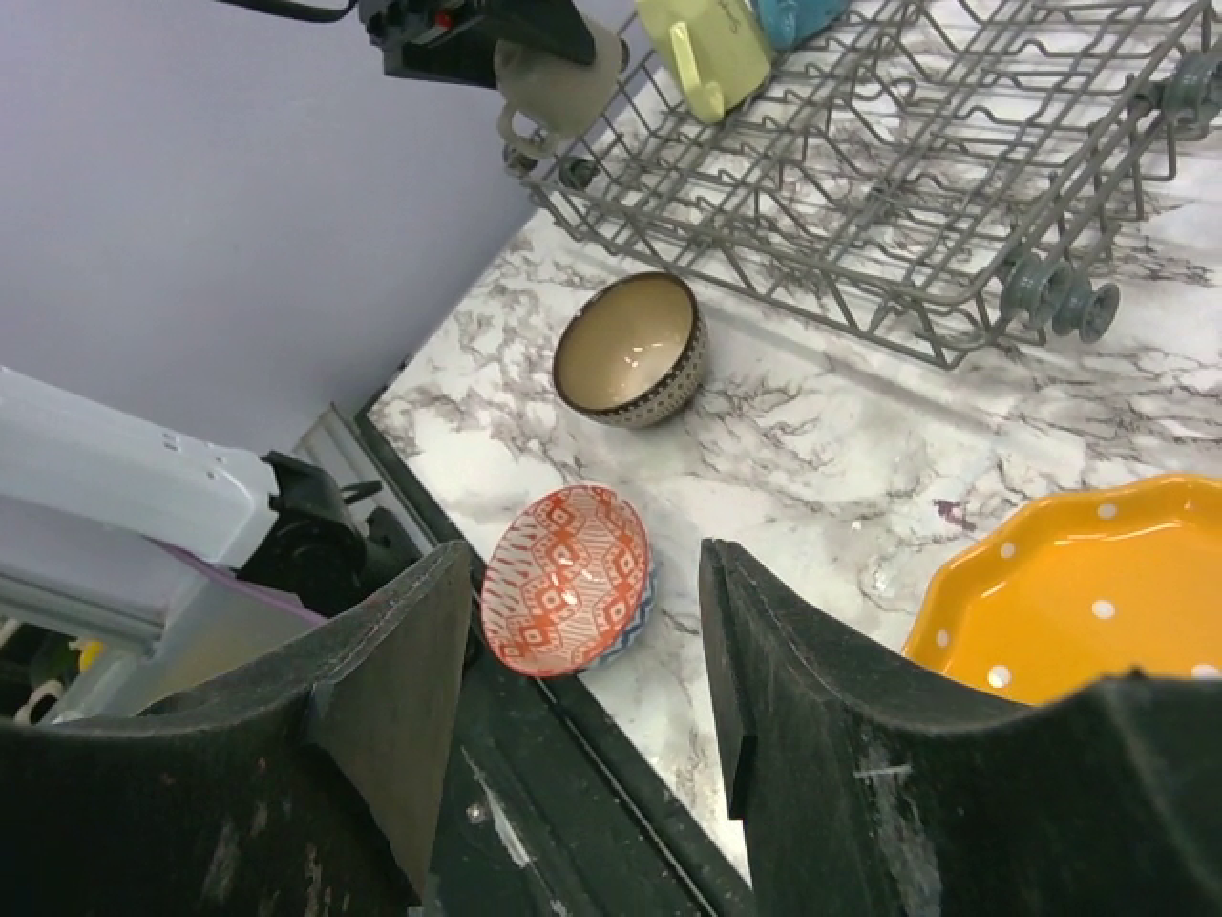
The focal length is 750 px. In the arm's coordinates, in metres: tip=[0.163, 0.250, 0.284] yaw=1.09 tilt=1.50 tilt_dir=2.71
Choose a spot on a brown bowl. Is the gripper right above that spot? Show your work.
Brown bowl: pixel (631, 362)
Spot straight below the gripper: (914, 799)
Error right in the image ≈ -0.128 m
Error up in the image ≈ 0.309 m
Image right, in the arm's axes = (cos(yaw), sin(yaw)) = (cos(1.09), sin(1.09)) = (0.462, 0.887)
Image up, in the arm's axes = (-sin(yaw), cos(yaw)) = (-0.887, 0.462)
Move = error right × image right + error up × image up = -0.128 × (0.462, 0.887) + 0.309 × (-0.887, 0.462) = (-0.333, 0.029) m
Goal = tip + move = (0.163, 0.250) + (-0.333, 0.029) = (-0.170, 0.279) m
Distance to move = √((-0.333)² + 0.029²) = 0.334 m
Lined up (within 0.02 m)? 0.334 ≥ 0.02, so no
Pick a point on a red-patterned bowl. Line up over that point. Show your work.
Red-patterned bowl: pixel (566, 600)
Spot straight below the gripper: (914, 799)
Error right in the image ≈ -0.185 m
Error up in the image ≈ 0.137 m
Image right, in the arm's axes = (cos(yaw), sin(yaw)) = (cos(1.09), sin(1.09)) = (0.462, 0.887)
Image up, in the arm's axes = (-sin(yaw), cos(yaw)) = (-0.887, 0.462)
Move = error right × image right + error up × image up = -0.185 × (0.462, 0.887) + 0.137 × (-0.887, 0.462) = (-0.207, -0.101) m
Goal = tip + move = (0.163, 0.250) + (-0.207, -0.101) = (-0.044, 0.149) m
Distance to move = √((-0.207)² + (-0.101)²) = 0.230 m
Lined up already (within 0.02 m)? 0.230 ≥ 0.02, so no
